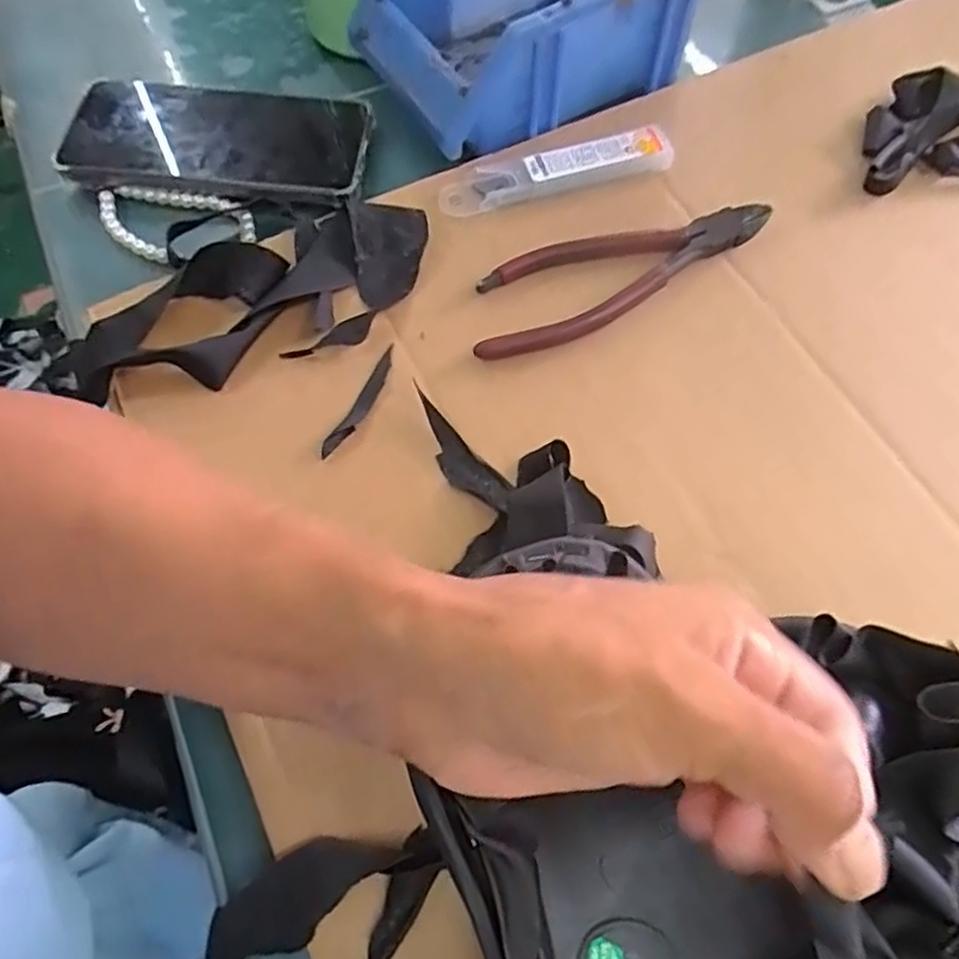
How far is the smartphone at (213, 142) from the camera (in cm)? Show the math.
Opposite edges: (65, 132), (366, 153)
Physical size across the line of sight ~ 16.6 cm
Size in pixels = sqrt((366 - 65)**2 + (153 - 132)**2) = 302 px
Focal length ~ 700 px
Distance from the camera = focal length * physical size / size in pixels = 700 * 16.6 / 302 = 38.5 cm
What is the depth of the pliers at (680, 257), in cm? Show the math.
Opposite edges: (479, 292), (769, 207)
Physical size across the line of sight ~ 15.1 cm
Size in pixels = sqrt((769 - 479)**2 + (292 - 207)**2) = 302 px
Distance from the camera = focal length * physical size / size in pixels = 700 * 15.1 / 302 = 35.0 cm
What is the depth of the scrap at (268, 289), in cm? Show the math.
Opposite edges: (48, 372), (426, 242)
Physical size across the line of sight ~ 19.1 cm
Size in pixels = sqrt((426 - 48)**2 + (372 - 242)**2) = 400 px
Distance from the camera = focal length * physical size / size in pixels = 700 * 19.1 / 400 = 33.4 cm
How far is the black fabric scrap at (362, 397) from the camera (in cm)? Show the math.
Opposite edges: (391, 359), (322, 460)
Physical size across the line of sight ~ 5.5 cm
Size in pixels = sqrt((391 - 322)**2 + (460 - 359)**2) = 122 px
Distance from the camera = focal length * physical size / size in pixels = 700 * 5.5 / 122 = 31.6 cm
